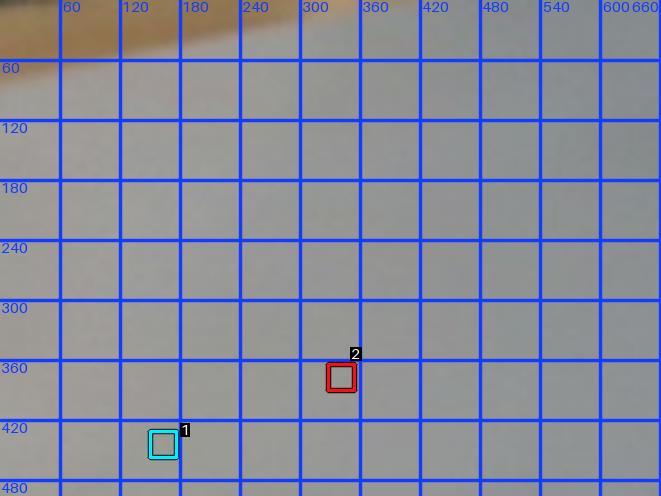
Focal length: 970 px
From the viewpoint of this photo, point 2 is 0.260 m away.
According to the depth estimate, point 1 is 0.230 m from the camera.
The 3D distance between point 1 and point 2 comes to 0.054 m.
